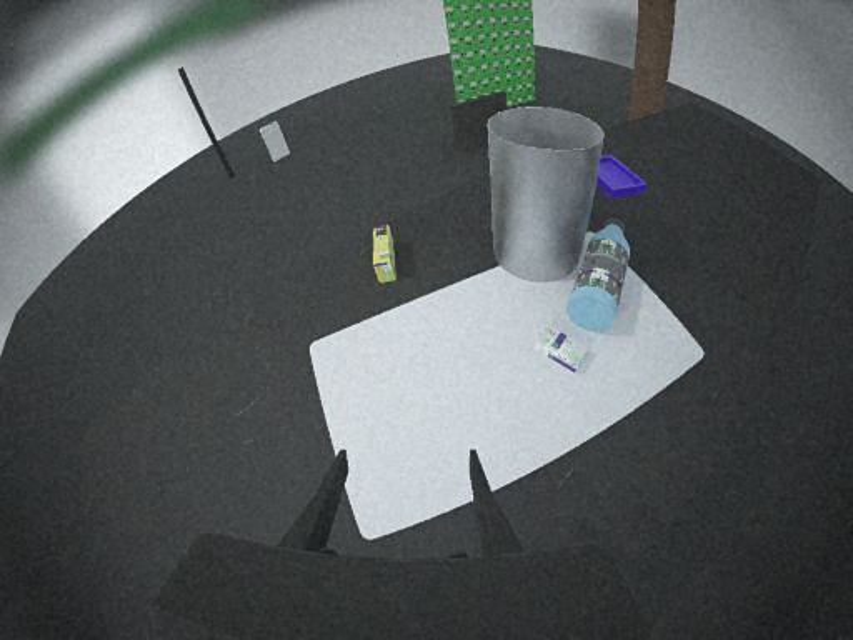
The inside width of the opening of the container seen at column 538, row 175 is 4.6 inches.
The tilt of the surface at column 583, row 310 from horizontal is 90 degrees.
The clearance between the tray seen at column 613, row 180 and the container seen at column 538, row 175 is 5.5 inches.
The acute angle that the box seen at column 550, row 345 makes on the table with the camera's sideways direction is 42 degrees.
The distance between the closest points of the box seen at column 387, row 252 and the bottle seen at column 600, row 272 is 8.5 inches.
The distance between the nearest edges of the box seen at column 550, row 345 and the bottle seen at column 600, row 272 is 1.0 inches.
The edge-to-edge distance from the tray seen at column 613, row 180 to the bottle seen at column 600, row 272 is 4.7 inches.
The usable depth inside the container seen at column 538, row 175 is 6.8 inches.
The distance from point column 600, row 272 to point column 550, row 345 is 3.8 inches.
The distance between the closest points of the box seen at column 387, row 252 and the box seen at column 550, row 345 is 7.7 inches.
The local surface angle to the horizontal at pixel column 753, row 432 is 0 degrees.
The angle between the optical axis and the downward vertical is 37 degrees.
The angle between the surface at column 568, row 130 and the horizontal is 90 degrees.
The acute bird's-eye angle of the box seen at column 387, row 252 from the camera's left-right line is 84 degrees.
